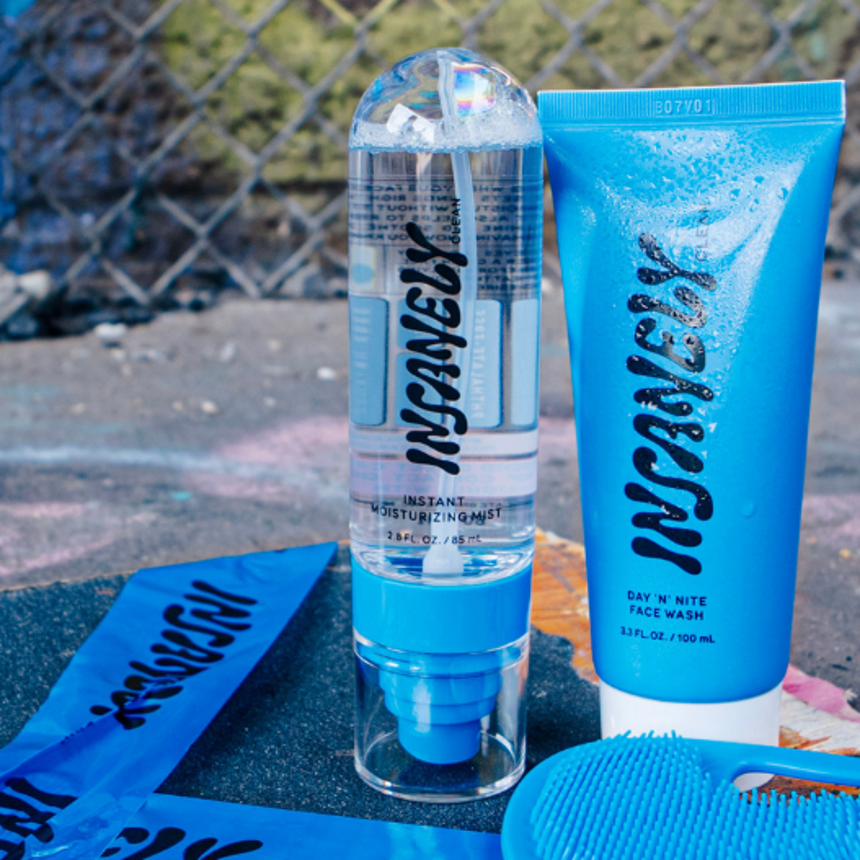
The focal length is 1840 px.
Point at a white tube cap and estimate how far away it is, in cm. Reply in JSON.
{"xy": [694, 718], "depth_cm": 39.1}
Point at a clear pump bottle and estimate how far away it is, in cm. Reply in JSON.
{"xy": [446, 425], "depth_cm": 38.6}
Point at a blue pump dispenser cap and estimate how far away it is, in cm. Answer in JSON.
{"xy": [438, 653], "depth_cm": 39.4}
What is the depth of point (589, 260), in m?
0.387
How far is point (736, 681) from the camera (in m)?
0.390
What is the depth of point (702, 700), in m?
0.390
